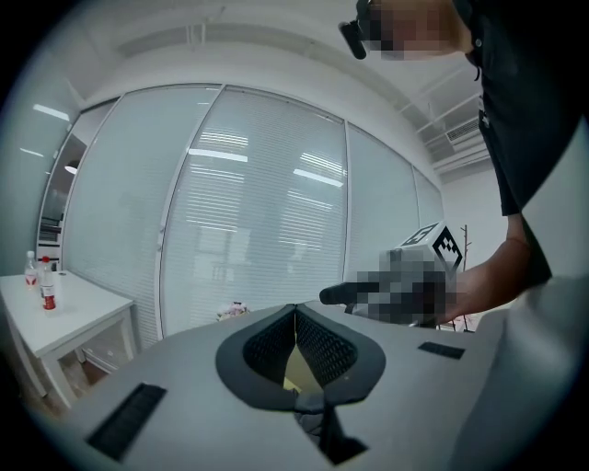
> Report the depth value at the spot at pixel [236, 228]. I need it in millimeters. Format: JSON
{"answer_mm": 712}
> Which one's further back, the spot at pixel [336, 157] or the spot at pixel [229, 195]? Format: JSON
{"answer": "spot at pixel [336, 157]"}
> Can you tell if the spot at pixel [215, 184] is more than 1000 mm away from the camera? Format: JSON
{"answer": false}
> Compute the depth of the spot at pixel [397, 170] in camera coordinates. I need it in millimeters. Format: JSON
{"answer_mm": 1203}
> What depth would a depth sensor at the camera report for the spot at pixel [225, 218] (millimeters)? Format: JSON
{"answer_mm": 696}
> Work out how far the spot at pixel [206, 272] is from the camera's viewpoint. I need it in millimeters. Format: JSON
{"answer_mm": 647}
